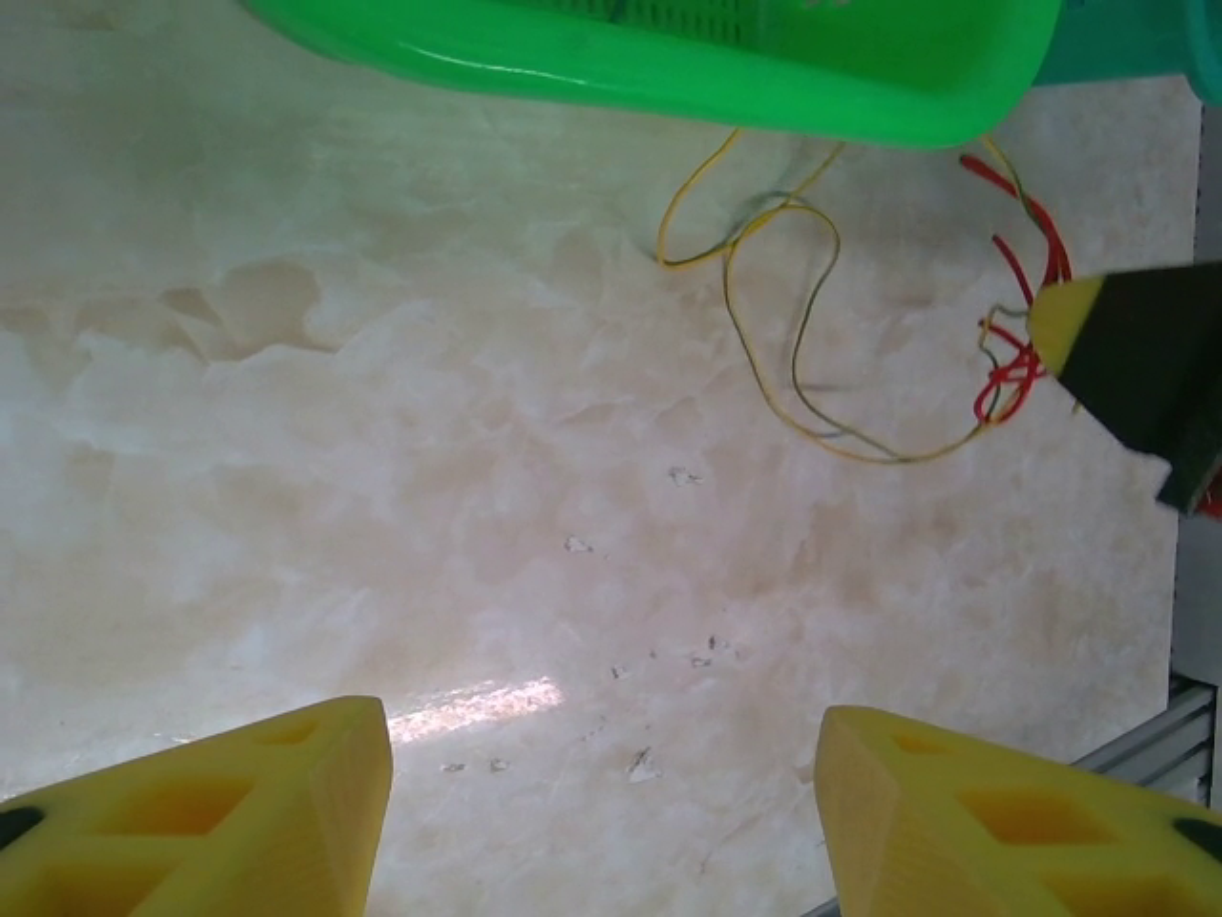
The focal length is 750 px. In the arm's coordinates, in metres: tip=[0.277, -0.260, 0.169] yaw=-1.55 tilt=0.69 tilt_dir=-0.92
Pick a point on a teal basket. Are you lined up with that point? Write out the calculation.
Teal basket: at (1110, 39)
Going straight down, the gripper lands at: (314, 550)
Error right in the image: about 0.280 m
Error up in the image: about 0.186 m
Image right, in the arm's axes = (cos(yaw), sin(yaw)) = (cos(-1.55), sin(-1.55)) = (0.021, -1.000)
Image up, in the arm's axes = (-sin(yaw), cos(yaw)) = (1.000, 0.021)
Move = error right * image right + error up * image up = 0.280 * (0.021, -1.000) + 0.186 * (1.000, 0.021) = (0.192, -0.276) m
New position = tip + move = (0.277, -0.260) + (0.192, -0.276) = (0.469, -0.536) m
Length of the move = sqrt(0.192^2 + (-0.276)^2) = 0.336 m
Lined up (within 0.02 m)? 0.336 >= 0.02, so no
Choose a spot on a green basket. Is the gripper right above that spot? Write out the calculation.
Green basket: at (718, 62)
Going straight down, the gripper lands at: (314, 550)
Error right in the image: about 0.065 m
Error up in the image: about 0.119 m
Image right, in the arm's axes = (cos(yaw), sin(yaw)) = (cos(-1.55), sin(-1.55)) = (0.021, -1.000)
Image up, in the arm's axes = (-sin(yaw), cos(yaw)) = (1.000, 0.021)
Move = error right * image right + error up * image up = 0.065 * (0.021, -1.000) + 0.119 * (1.000, 0.021) = (0.120, -0.063) m
New position = tip + move = (0.277, -0.260) + (0.120, -0.063) = (0.397, -0.323) m
Length of the move = sqrt(0.120^2 + (-0.063)^2) = 0.136 m
Lined up (within 0.02 m)? 0.136 >= 0.02, so no
